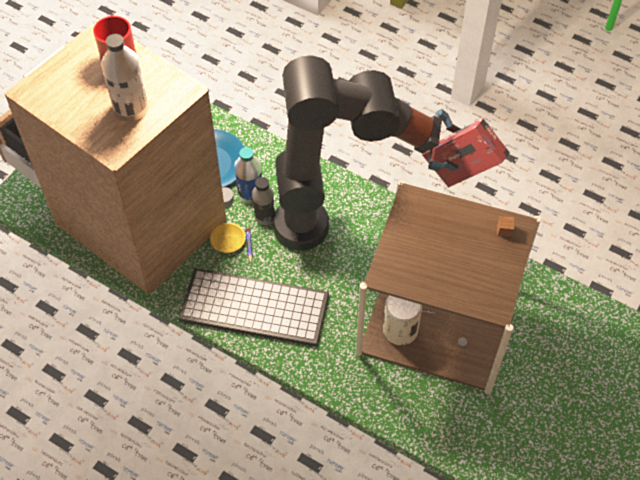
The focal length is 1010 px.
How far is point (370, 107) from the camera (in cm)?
194.0
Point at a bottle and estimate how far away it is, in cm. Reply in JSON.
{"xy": [124, 80], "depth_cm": 178.6}
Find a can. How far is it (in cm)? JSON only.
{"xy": [401, 320], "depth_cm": 202.1}
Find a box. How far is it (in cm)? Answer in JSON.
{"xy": [469, 152], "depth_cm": 207.7}
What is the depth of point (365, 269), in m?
2.223
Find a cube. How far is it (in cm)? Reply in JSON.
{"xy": [505, 226], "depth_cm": 191.7}
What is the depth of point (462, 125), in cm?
332.6
